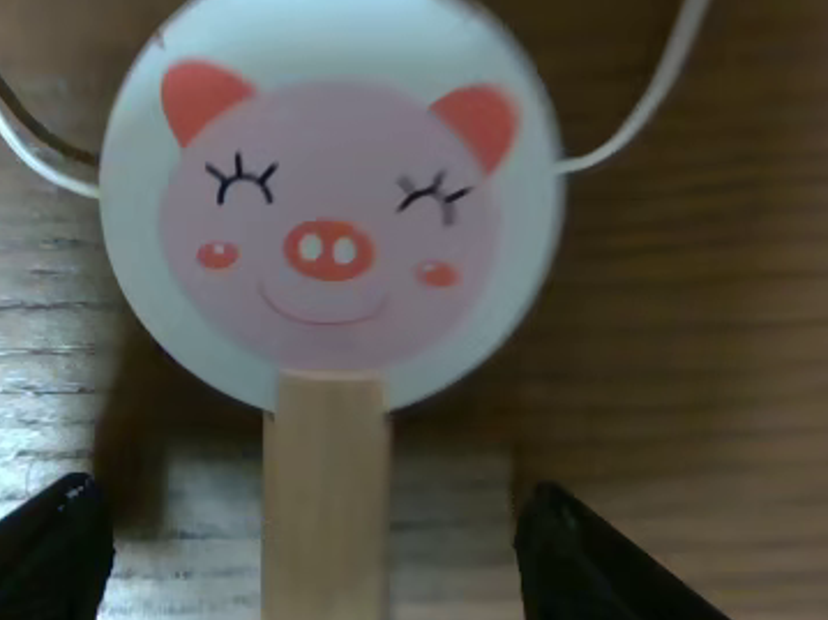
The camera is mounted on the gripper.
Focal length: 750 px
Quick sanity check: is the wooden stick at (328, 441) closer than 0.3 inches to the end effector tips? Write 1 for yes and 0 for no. 0
